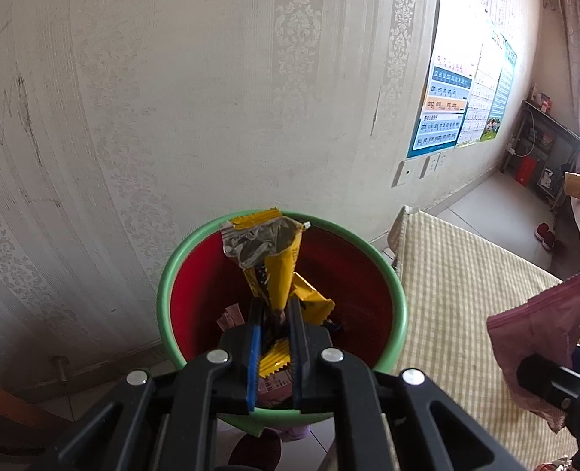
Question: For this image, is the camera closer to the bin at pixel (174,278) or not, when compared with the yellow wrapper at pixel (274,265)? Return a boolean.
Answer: False

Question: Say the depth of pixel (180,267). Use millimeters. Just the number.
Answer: 261

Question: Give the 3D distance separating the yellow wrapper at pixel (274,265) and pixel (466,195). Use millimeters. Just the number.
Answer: 1691

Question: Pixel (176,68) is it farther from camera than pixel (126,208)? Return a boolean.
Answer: False

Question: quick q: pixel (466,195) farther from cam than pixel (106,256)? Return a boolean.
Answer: True

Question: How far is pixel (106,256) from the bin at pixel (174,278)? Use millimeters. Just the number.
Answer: 207

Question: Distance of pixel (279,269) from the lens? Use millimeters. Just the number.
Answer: 97

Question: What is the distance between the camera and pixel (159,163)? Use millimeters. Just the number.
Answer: 323

